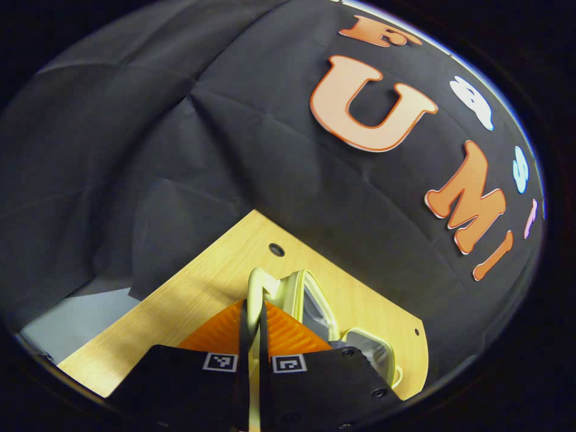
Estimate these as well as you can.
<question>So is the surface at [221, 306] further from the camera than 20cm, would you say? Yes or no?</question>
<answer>yes</answer>
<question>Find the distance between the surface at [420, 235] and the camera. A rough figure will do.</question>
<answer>Around 52cm.</answer>
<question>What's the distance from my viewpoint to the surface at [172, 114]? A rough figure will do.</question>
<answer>45cm.</answer>
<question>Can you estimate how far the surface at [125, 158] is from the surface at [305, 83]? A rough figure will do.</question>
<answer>Just about 58cm.</answer>
